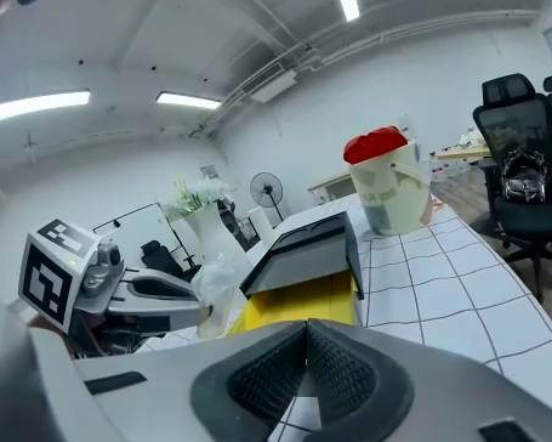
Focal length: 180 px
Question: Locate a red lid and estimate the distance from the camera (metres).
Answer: (375, 145), 0.3 metres

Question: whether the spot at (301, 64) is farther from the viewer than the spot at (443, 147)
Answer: Yep

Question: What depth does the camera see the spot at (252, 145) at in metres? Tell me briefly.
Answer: 4.3 metres, roughly.

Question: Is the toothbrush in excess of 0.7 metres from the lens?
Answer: This photo doesn't show any toothbrush.

